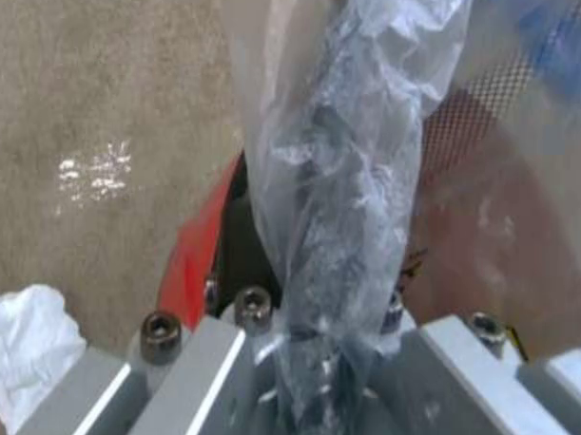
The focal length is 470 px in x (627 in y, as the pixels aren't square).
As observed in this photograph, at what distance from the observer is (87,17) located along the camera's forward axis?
0.460 metres

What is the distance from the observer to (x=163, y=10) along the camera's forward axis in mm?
497

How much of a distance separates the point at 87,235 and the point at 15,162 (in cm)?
8.2

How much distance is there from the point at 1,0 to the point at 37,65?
6.2 centimetres

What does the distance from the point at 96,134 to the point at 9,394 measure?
0.627 ft

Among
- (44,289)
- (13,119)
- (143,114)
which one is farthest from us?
(143,114)

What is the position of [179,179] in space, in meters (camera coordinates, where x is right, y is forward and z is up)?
(-0.114, 0.466, 0.029)

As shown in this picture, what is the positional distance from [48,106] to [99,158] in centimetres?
6.2

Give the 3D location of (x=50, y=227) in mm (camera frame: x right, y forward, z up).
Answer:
(-219, 406, -7)

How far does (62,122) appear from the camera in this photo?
0.428m

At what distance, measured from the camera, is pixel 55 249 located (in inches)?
15.92

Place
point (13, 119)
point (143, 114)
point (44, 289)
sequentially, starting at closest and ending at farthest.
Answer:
1. point (44, 289)
2. point (13, 119)
3. point (143, 114)

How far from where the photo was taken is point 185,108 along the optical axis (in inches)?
19.06

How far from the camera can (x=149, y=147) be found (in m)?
0.459

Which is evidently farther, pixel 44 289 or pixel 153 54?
pixel 153 54

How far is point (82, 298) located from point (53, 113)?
0.454 ft

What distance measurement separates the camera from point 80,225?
16.41 inches

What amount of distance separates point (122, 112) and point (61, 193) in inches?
3.39

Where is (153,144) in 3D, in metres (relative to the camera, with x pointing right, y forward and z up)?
(-0.139, 0.461, 0.055)

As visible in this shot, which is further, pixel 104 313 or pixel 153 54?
pixel 153 54

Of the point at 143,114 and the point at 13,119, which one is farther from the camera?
the point at 143,114

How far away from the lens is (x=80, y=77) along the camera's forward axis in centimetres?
44.4

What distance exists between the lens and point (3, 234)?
0.389 meters
